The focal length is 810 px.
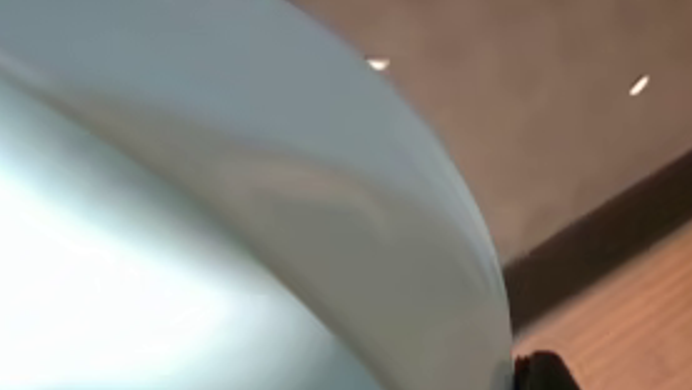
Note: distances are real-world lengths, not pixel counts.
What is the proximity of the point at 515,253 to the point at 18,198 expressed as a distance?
0.134 metres

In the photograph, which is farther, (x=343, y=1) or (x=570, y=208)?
(x=570, y=208)

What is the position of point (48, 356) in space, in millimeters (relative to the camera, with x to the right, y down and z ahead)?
(-48, 26, 150)

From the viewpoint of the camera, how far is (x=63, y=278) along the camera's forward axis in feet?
0.475

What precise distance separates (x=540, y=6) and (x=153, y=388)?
12.5 centimetres

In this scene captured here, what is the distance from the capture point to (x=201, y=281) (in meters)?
0.150

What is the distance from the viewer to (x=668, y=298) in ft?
0.838

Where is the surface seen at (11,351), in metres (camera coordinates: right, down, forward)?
(-0.054, 0.025, 0.148)

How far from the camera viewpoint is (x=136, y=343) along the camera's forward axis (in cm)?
15.3

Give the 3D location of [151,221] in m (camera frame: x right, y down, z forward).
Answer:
(-0.032, 0.004, 0.145)

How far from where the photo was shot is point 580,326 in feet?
0.810

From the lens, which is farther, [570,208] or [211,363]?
[570,208]

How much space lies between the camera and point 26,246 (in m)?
0.141

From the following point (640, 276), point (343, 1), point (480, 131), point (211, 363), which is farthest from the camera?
point (640, 276)

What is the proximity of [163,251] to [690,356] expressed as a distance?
19.7 centimetres

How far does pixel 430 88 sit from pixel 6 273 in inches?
4.00

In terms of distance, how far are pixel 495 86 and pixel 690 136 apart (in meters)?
0.073

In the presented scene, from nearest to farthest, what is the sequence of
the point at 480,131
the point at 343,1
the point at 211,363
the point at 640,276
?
the point at 211,363 → the point at 343,1 → the point at 480,131 → the point at 640,276

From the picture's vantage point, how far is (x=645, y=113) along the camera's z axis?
0.226 metres

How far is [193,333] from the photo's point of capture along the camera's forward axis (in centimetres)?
15.3

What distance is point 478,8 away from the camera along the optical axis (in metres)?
0.196

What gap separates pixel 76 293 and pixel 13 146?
0.027 metres
